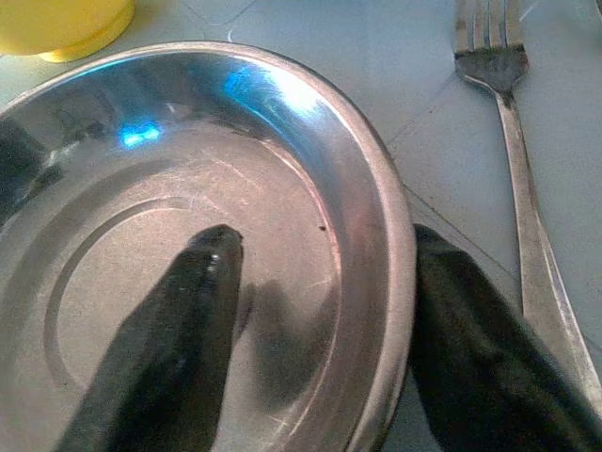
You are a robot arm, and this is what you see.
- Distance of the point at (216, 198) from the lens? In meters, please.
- 0.140 m
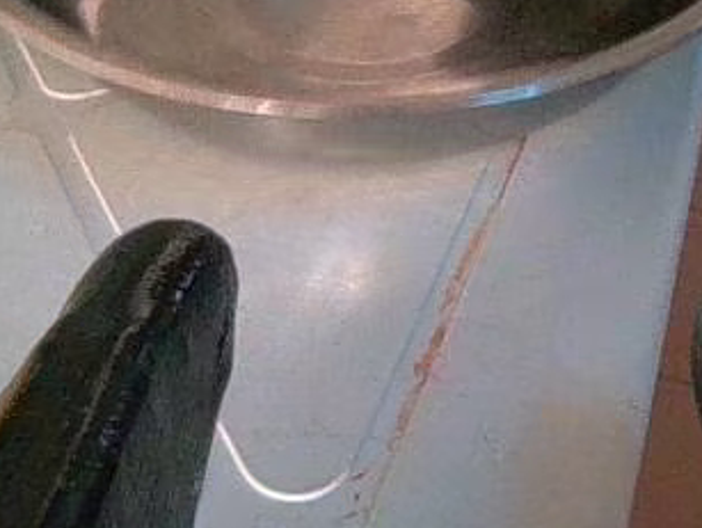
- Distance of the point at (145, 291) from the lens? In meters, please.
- 0.085 m
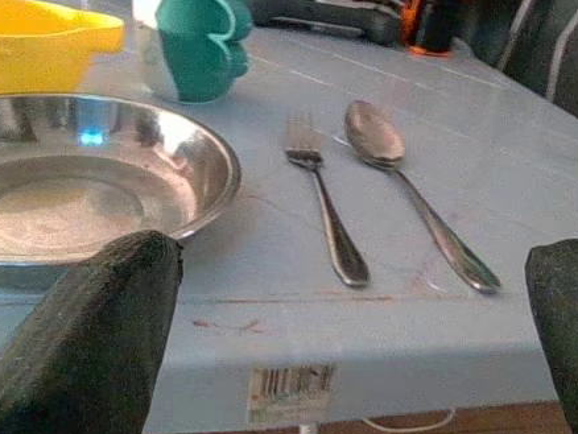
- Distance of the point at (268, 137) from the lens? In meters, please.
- 0.391 m
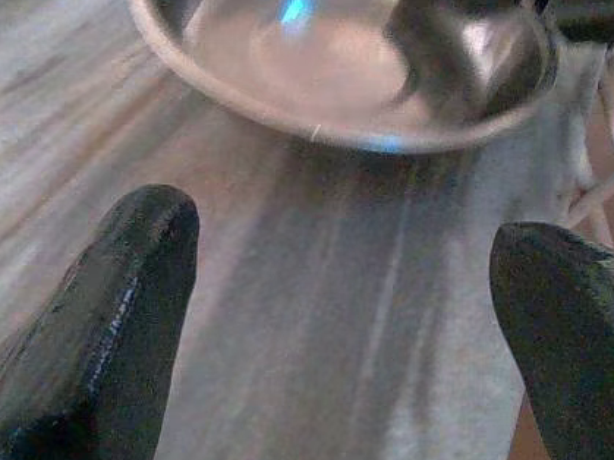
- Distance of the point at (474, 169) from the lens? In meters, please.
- 0.221 m
